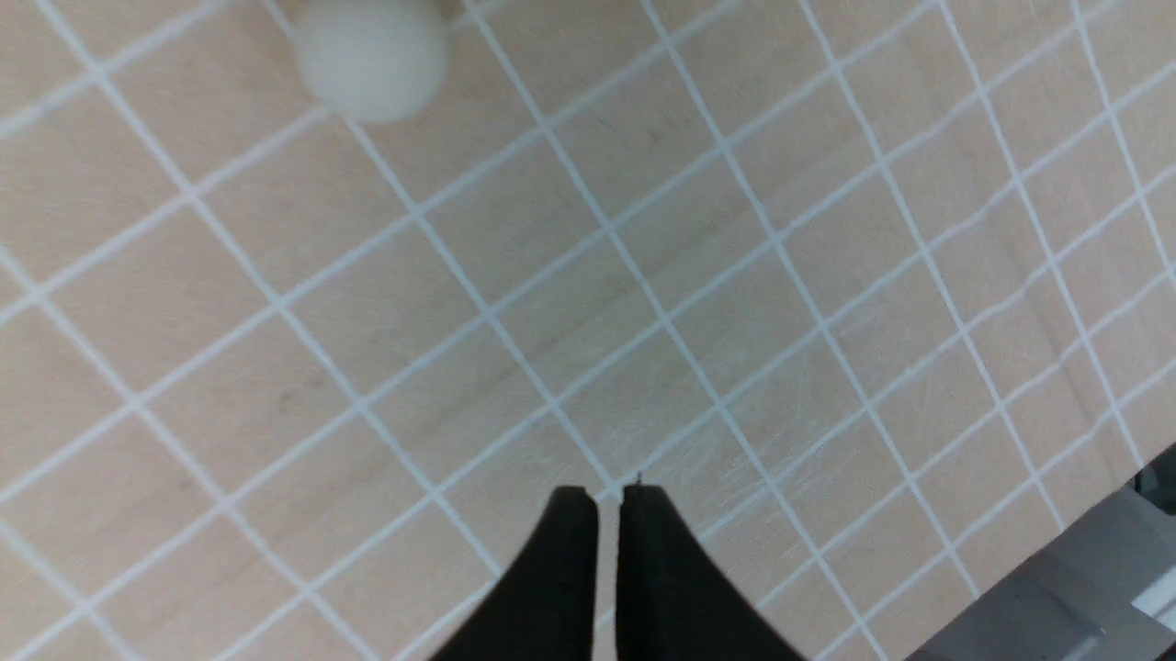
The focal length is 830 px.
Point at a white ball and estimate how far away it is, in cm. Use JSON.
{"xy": [369, 42], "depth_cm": 23.9}
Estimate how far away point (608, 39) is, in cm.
25.9
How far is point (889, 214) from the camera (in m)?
0.30
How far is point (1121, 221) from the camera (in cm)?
33.3
